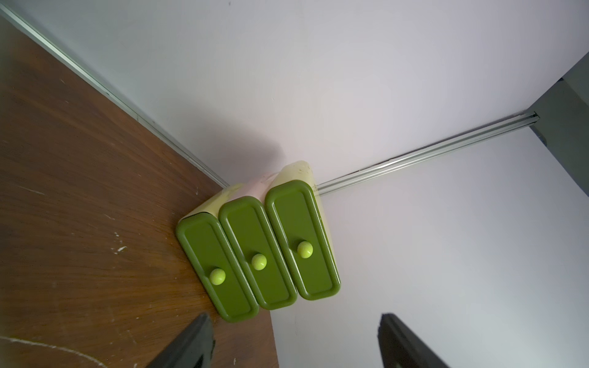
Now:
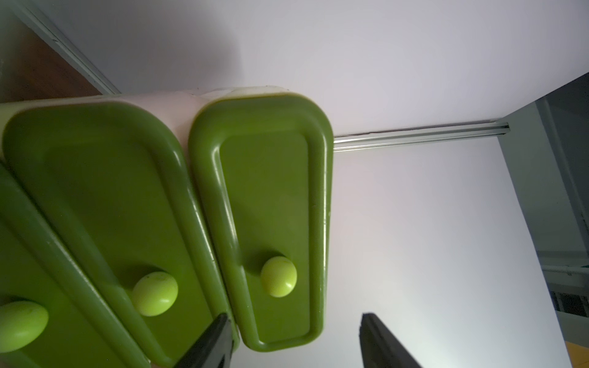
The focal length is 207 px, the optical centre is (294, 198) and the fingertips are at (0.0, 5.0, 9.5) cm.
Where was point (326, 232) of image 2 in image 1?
[322, 228]
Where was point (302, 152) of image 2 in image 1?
[301, 197]
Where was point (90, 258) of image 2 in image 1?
[238, 251]
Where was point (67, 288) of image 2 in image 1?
[231, 263]
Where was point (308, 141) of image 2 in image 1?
[303, 193]
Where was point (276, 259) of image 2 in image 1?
[303, 242]
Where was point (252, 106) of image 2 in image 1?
[282, 186]
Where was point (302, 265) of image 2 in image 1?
[315, 243]
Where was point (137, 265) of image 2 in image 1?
[252, 251]
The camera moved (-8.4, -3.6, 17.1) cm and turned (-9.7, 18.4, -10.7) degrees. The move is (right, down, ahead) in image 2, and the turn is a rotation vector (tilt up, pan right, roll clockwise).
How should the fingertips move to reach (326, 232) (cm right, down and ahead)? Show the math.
Same point in image 1: (322, 228)
Lens distortion: small
Without the rotation = (322, 228) rotated by (9.7, -18.4, 10.7) degrees = (252, 191)
Shift in x = 252 - 326 = -74 px
Pixels from centre = 252 - 294 = -42 px
Depth = (focal length * move right - pixels from centre * move ahead) / shift = (207 * (-8.4) - (-42) * 17.1) / (-74) = (-1738.8 - (-718.2)) / (-74) = -1020.6 / (-74) = 13.8 cm
Right of the camera ~ 2.1 cm
Down from the camera ~ 2.1 cm
Offset = (right, down, depth) - fingertips = (2.1, 2.1, 13.8) - (0.0, 5.0, 9.5) = (2.1, -2.9, 4.3) cm
Between the fingers? no
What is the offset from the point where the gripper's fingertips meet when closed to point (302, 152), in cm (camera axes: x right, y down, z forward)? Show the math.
Same point in image 1: (301, 197)
Lens distortion: small
Without the rotation = (301, 197) rotated by (9.7, -18.4, 10.7) degrees = (236, 156)
Shift in x = 236 - 302 = -66 px
Pixels from centre = 236 - 294 = -58 px
Depth = (focal length * move right - pixels from centre * move ahead) / shift = (207 * (-8.4) - (-58) * 17.1) / (-66) = (-1738.8 - (-991.8)) / (-66) = -747 / (-66) = 11.3 cm
Right of the camera = (x - centre x) * depth / focal length = (302 - 294) * 11.3 / 207 = 0.4 cm
Down from the camera = (y - centre y) * depth / focal length = (152 - 198) * 11.3 / 207 = -2.5 cm
Offset = (right, down, depth) - fingertips = (0.4, -2.5, 11.3) - (0.0, 5.0, 9.5) = (0.4, -7.5, 1.8) cm
Between the fingers? no
